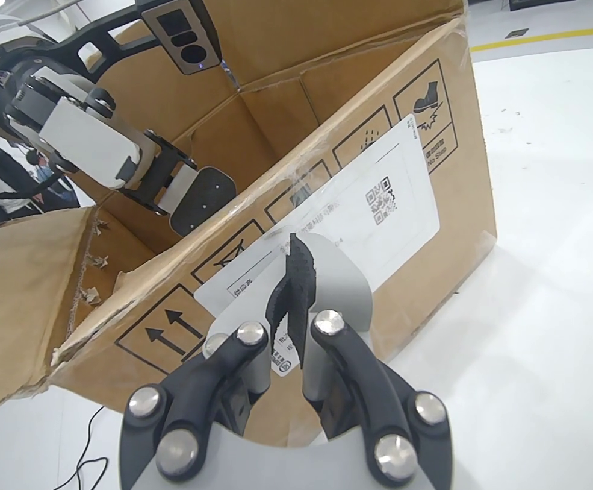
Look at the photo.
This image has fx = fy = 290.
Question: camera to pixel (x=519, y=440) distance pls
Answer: About 13.9 centimeters.

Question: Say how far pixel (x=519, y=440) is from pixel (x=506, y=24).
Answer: About 302.0 centimeters.

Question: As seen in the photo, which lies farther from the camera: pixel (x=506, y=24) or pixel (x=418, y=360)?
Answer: Pixel (x=506, y=24).

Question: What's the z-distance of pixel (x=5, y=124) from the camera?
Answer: About 17.1 centimeters.

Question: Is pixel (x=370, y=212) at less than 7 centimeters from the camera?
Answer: Nope.

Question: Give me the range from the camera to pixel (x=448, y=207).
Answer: About 17.7 centimeters.

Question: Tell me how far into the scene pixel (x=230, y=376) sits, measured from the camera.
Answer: About 7.3 centimeters.

